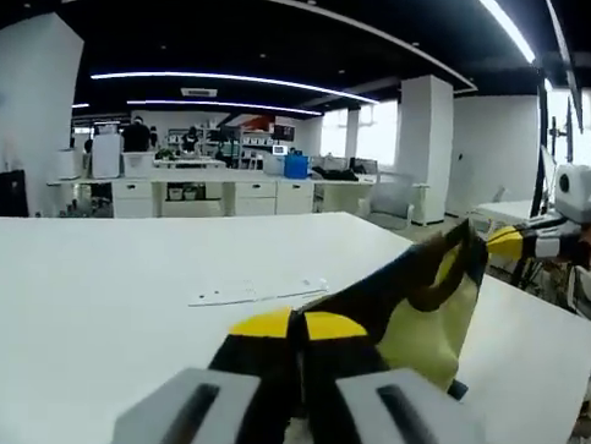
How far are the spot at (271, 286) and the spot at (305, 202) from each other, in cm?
213.9 cm or so.

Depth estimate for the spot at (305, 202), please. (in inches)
Its depth is about 104.2 in.

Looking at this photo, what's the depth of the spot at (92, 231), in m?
The camera is 0.678 m from the spot at (92, 231).

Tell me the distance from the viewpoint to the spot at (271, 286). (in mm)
Roughly 541 mm from the viewpoint.

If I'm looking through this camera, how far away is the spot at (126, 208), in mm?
Estimated at 1905 mm.

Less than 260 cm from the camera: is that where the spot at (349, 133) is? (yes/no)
No.

